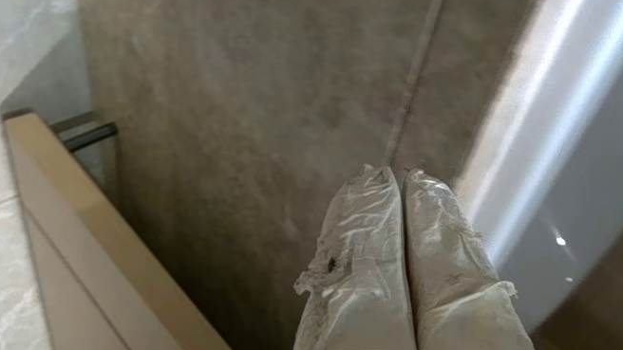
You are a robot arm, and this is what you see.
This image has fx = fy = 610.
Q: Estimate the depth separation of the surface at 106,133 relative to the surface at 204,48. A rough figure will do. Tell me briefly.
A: Something like 278 mm.
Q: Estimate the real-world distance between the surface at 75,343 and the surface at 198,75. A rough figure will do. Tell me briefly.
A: approx 614 mm
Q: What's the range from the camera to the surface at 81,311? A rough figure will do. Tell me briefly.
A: About 917 mm from the camera.
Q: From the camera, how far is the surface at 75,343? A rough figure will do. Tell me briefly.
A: 1031 mm from the camera.
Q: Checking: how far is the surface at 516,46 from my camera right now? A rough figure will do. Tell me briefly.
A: Maybe 352 mm.
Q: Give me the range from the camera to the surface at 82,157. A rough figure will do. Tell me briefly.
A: Around 895 mm.
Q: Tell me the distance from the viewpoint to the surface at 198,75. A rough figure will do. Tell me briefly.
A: About 646 mm from the camera.
